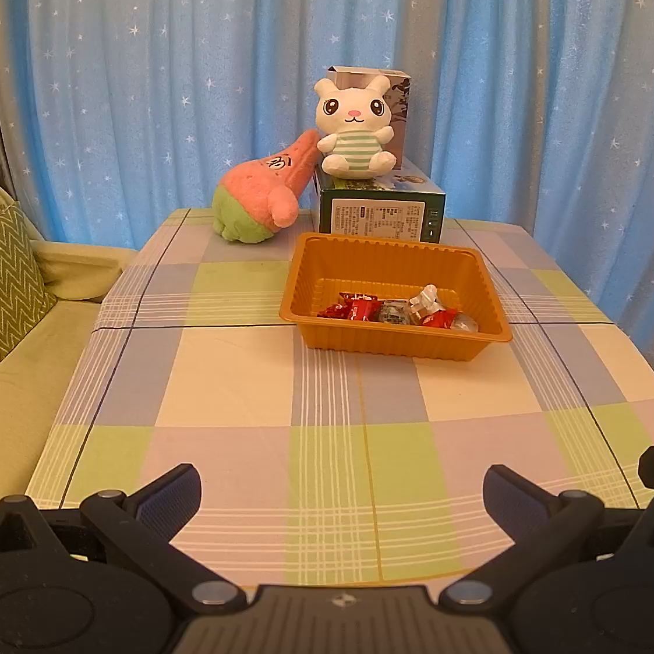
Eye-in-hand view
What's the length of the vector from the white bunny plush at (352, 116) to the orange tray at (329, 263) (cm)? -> Straight line: 24.1 cm.
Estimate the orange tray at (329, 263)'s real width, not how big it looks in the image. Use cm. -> About 27.0 cm, judging by the image.
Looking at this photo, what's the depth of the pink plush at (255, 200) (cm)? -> It's roughly 68.1 cm from the lens.
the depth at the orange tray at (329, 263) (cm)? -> Depth: 63.6 cm.
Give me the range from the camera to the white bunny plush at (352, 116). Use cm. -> That's 60.1 cm.
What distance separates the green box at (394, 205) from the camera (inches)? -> Looks like 26.0 in.
